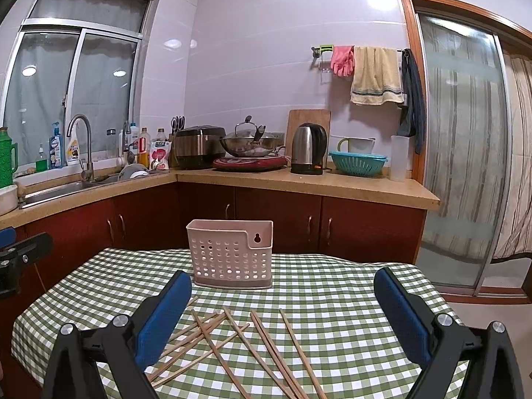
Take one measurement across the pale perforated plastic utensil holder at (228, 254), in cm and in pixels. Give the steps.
Actual size ≈ 15.7 cm
Edge pixels: (228, 288), (230, 220)
Size in pixels = √((230 − 228)² + (288 − 220)²) = 68 px
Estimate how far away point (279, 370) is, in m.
0.281
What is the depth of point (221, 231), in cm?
44.8
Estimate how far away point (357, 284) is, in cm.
51.0
